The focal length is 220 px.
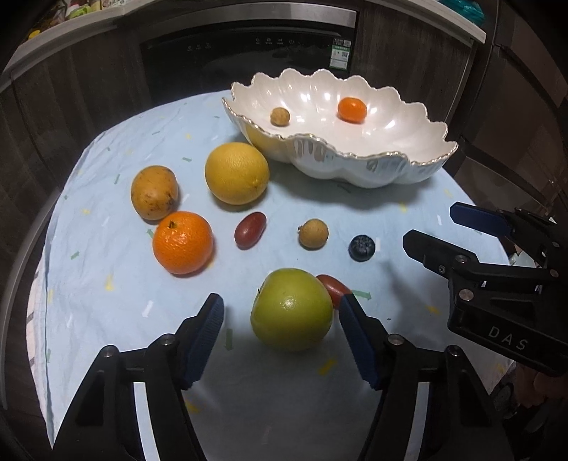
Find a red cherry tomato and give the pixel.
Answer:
[333, 286]

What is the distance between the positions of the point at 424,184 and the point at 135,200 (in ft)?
1.048

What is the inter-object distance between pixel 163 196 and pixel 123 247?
62mm

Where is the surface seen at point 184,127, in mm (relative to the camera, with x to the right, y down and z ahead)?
(-151, -176, 281)

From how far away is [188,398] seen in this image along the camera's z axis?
0.103 meters

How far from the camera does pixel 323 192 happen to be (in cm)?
20.8

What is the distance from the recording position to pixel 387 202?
0.667ft

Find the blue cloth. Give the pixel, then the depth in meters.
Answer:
[106,301], 0.132 meters

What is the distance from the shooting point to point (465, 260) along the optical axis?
7.9cm

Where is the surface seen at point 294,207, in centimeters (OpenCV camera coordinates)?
(1.2, -3.0, 19.5)

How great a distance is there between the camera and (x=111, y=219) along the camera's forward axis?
178 mm

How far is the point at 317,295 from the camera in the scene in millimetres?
108

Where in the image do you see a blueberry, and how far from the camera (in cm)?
[361, 248], 16.1 cm

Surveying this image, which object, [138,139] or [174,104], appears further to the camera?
[174,104]

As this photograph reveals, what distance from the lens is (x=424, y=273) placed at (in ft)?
0.522

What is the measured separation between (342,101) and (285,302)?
0.309m

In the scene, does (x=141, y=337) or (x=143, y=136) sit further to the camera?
(x=143, y=136)

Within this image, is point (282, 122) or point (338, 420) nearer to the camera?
point (338, 420)

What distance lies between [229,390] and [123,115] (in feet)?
2.406

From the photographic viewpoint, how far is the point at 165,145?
25.2 centimetres
